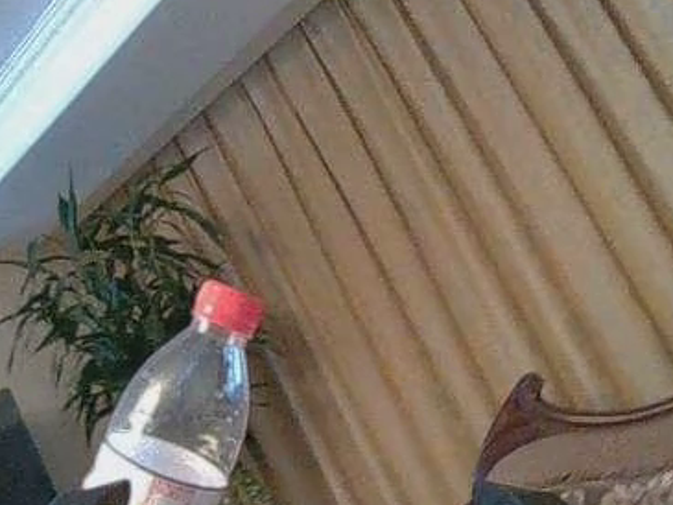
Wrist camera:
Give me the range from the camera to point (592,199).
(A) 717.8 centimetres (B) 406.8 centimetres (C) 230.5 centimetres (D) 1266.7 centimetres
(C)
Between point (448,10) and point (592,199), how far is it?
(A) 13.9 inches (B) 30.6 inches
(B)
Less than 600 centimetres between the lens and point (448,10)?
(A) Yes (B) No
(A)
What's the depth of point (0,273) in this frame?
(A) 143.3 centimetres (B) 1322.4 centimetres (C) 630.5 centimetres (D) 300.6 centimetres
(D)
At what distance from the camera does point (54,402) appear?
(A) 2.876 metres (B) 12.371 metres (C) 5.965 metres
(A)
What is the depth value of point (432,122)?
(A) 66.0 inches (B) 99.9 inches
(B)
